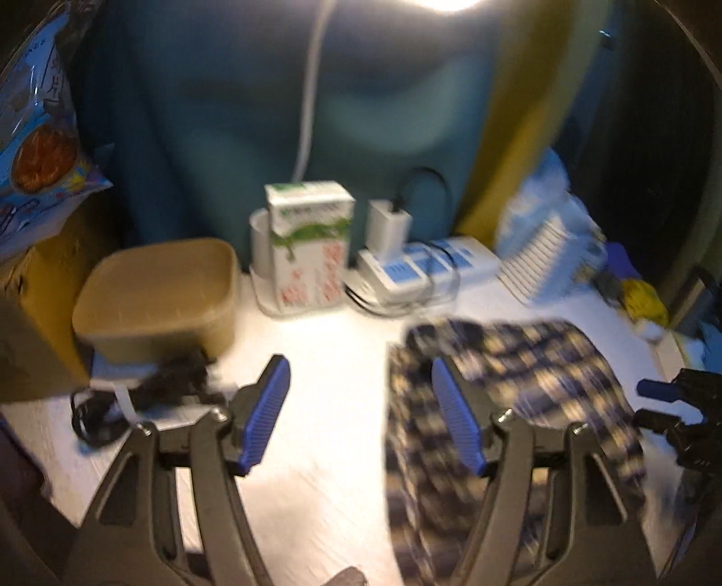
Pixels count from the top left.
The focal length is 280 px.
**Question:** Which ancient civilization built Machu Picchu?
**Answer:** The Inca

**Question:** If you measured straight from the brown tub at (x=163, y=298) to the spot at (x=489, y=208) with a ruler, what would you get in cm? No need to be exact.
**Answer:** 40 centimeters or so.

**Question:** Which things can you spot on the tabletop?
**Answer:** There is a tan plastic container, a white carton with green and red markings, a power strip with a plug-in adapter, some black cables, a piece of fabric and a blue-and-white bag or package.

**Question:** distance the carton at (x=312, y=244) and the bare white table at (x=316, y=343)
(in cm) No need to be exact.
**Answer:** Best guess: 9 centimeters.

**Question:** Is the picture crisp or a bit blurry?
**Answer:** A bit blurry

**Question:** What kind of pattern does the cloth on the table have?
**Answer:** The cloth has a dark and light checked pattern.

